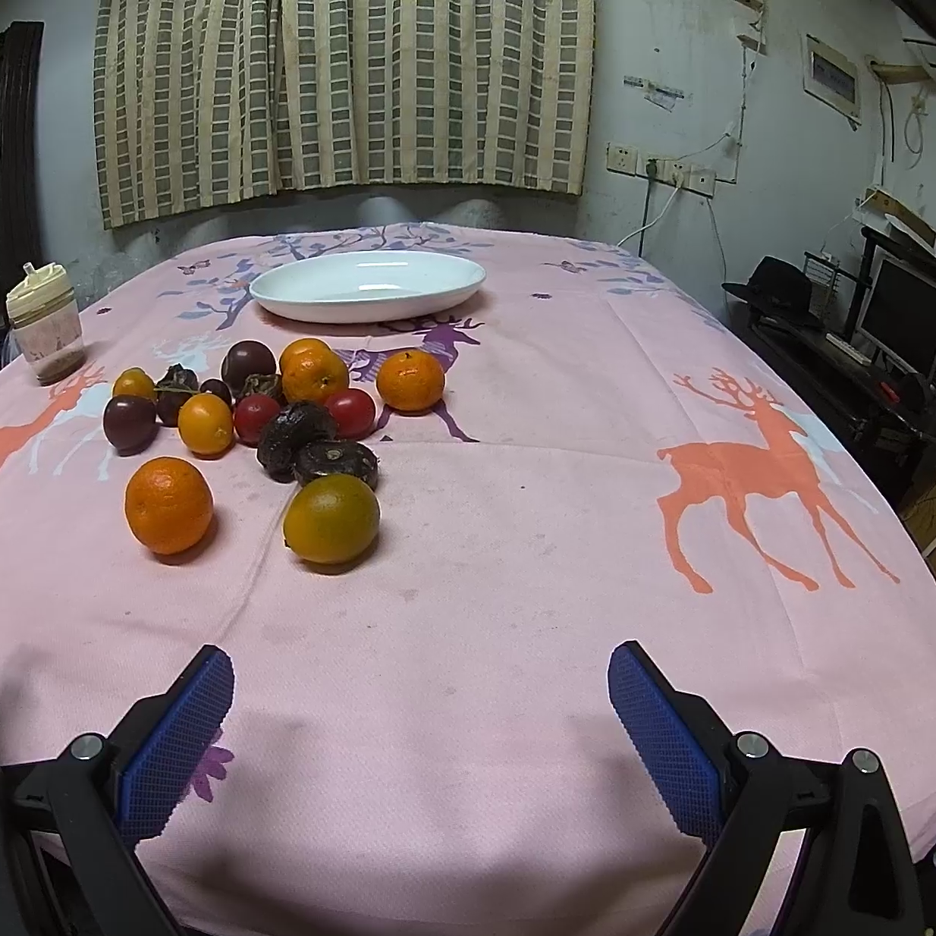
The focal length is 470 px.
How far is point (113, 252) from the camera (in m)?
1.136
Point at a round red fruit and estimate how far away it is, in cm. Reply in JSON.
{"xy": [354, 412], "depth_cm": 26.2}
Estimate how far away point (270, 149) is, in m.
0.830
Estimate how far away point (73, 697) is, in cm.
13.7
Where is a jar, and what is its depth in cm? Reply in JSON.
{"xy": [51, 309], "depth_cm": 32.9}
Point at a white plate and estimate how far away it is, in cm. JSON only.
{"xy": [367, 285], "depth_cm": 50.2}
